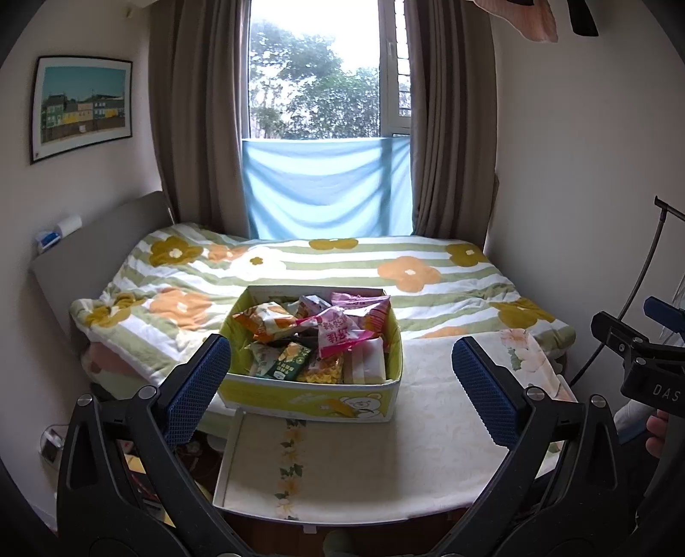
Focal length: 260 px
Q1. Distance from the surface at (464, 261) to the surface at (197, 314)?
A1. 129.9 cm

Q2. What distance is there between the surface at (242, 308) and the surface at (164, 147)?
A2. 147.1 cm

Q3. So how far away from us is the surface at (164, 147) in this picture?
A3. 129.9 cm

Q4. Find the depth of the surface at (258, 459).
A4. 33.2 cm

Q5. Check whether the distance from the camera to the surface at (197, 314) is below 60 cm. Yes or no?
A5. no

